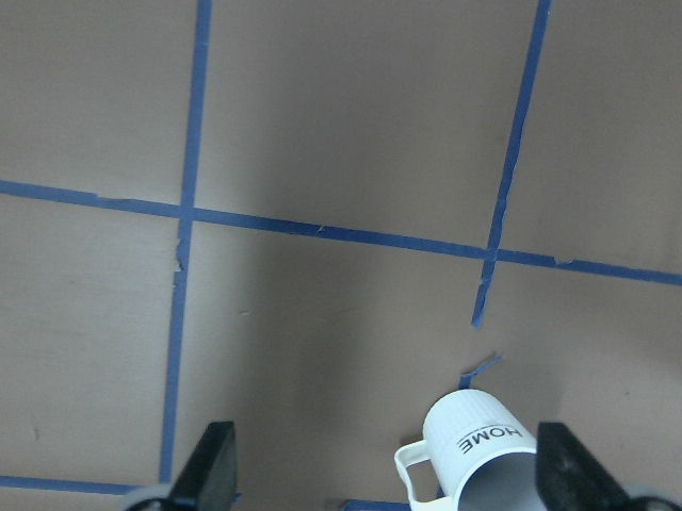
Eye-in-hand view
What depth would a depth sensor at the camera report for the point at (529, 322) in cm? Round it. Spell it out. forty-one centimetres
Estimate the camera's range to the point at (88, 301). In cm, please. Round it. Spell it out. thirty-eight centimetres
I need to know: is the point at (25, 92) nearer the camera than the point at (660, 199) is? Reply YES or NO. YES
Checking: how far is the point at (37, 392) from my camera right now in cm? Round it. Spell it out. thirty-nine centimetres
